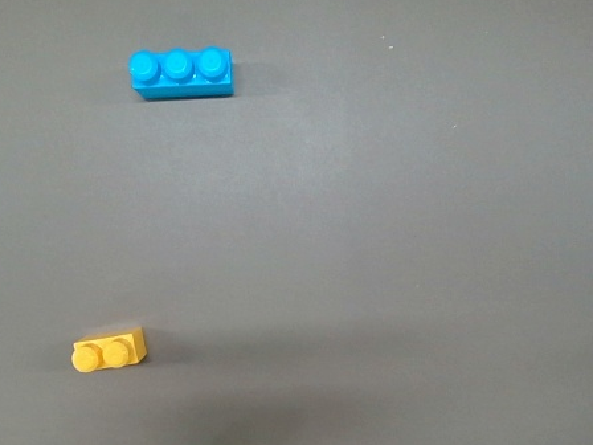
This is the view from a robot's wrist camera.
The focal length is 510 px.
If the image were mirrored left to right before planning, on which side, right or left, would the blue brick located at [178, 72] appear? Right.
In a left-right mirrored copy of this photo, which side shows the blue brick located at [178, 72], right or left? Right.
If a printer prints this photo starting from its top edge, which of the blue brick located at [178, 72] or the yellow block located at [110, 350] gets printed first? The blue brick.
